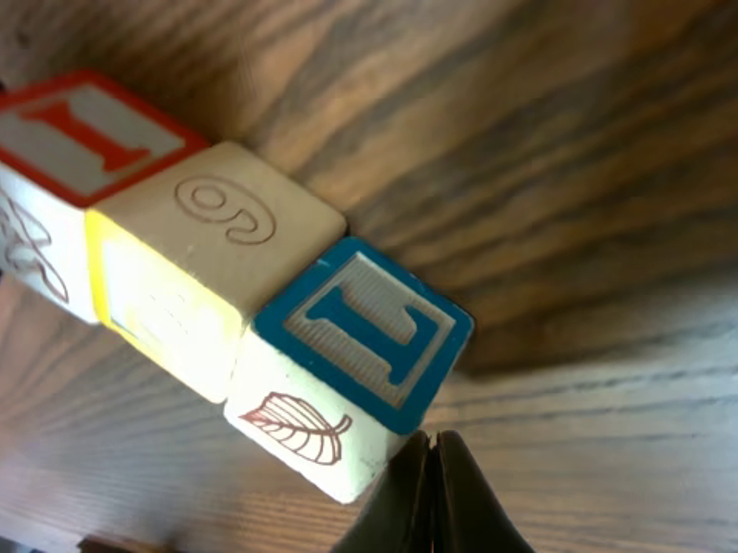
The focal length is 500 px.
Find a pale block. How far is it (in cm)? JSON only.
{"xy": [352, 343], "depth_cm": 8.1}
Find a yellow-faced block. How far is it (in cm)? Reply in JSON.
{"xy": [209, 235], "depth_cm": 8.1}
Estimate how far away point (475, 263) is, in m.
0.088
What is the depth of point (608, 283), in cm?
8.0
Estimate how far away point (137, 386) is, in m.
0.179
